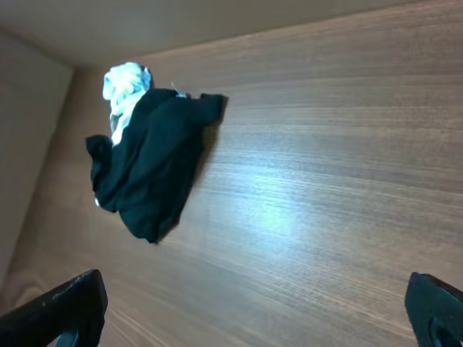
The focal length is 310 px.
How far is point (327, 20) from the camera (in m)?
0.455
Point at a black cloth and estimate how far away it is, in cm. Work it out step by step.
Pixel: (143, 172)
Endpoints: (118, 211), (169, 89)
Span in the image = √((169 − 118)² + (211 − 89)²) = 132 px
Actual span ≈ 22.8 cm
Depth = focal length × actual span / span in the image = 310 × 22.8 / 132 = 53.5 cm
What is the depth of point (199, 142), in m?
0.511
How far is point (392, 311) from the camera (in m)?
0.319
